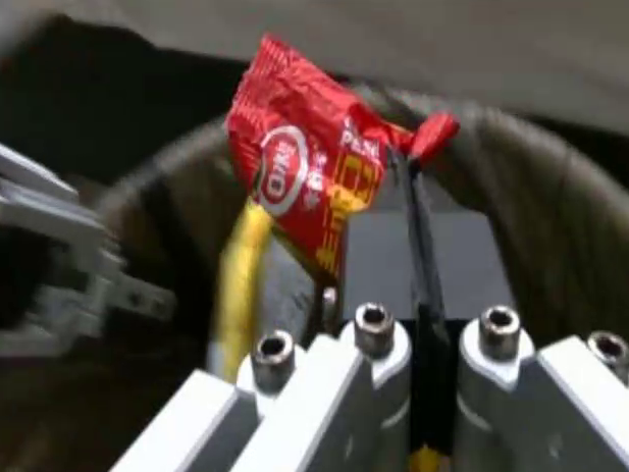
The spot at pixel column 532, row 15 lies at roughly 8.5 in from the camera.
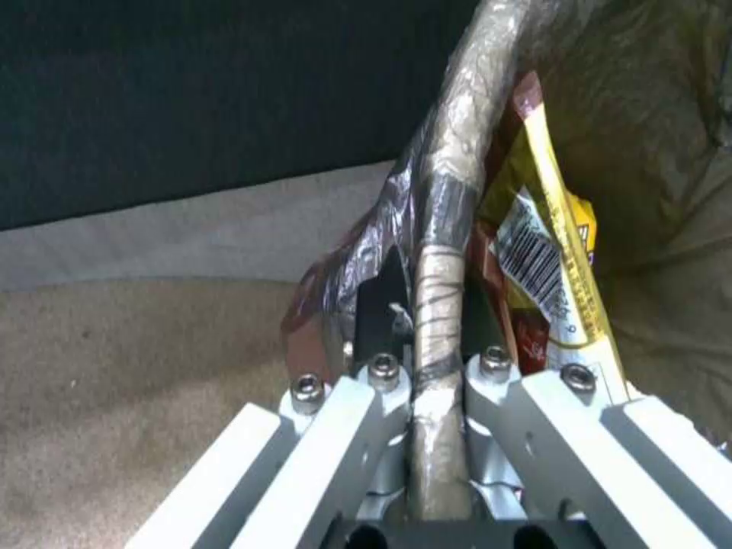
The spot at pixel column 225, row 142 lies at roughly 9.4 in from the camera.
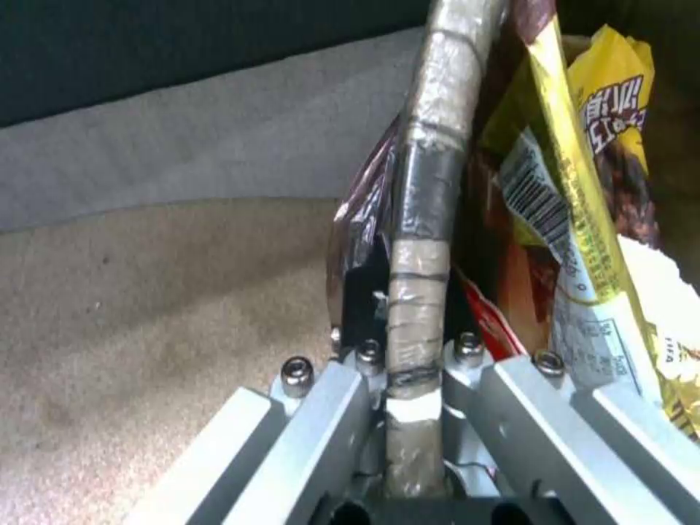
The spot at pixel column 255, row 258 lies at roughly 15.4 in from the camera.
